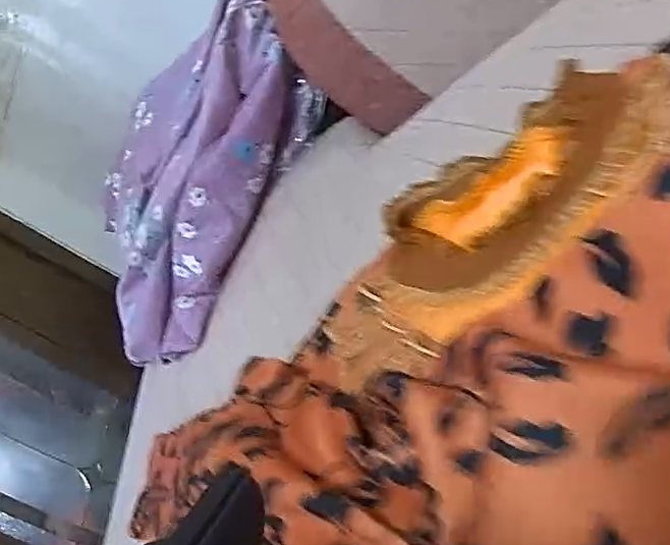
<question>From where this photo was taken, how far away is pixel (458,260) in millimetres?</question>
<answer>303</answer>
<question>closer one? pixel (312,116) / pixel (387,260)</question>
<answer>pixel (387,260)</answer>
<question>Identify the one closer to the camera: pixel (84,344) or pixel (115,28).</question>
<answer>pixel (115,28)</answer>
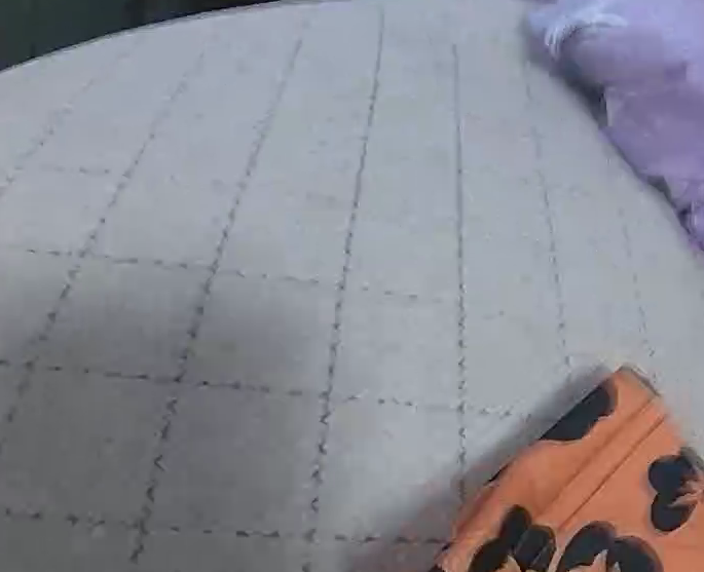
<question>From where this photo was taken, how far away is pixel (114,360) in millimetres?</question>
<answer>140</answer>
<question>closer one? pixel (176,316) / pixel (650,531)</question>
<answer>pixel (650,531)</answer>
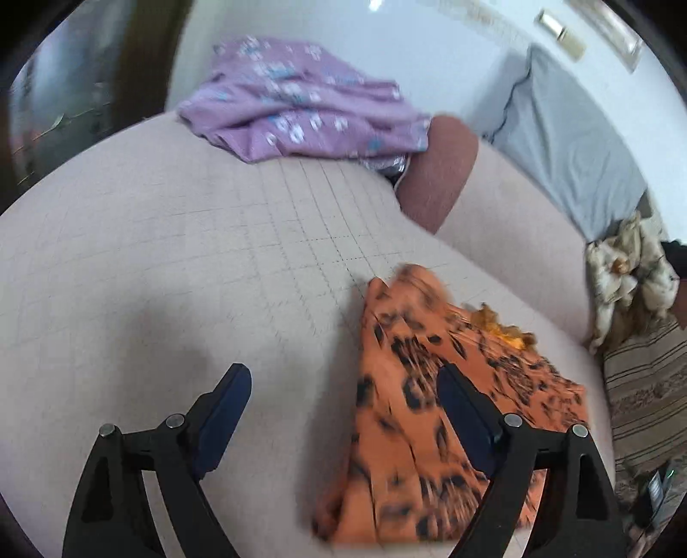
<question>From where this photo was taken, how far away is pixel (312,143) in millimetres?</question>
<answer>367</answer>
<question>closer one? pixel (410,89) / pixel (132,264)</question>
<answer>pixel (132,264)</answer>
